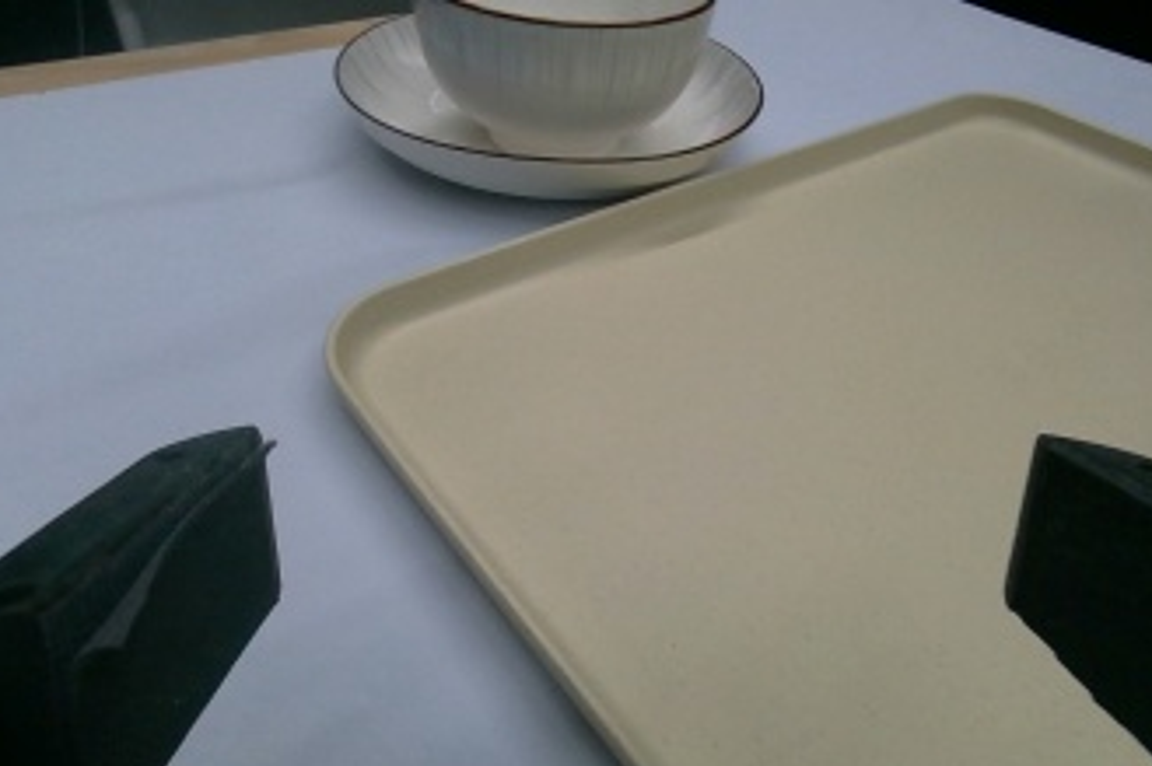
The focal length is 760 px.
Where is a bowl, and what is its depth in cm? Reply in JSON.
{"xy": [561, 71], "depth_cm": 25.8}
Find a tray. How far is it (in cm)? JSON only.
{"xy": [705, 403], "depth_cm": 22.4}
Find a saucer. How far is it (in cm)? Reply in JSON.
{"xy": [632, 166], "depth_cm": 27.2}
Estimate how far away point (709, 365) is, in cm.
23.6
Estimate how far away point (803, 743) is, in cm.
15.6
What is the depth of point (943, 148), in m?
0.359
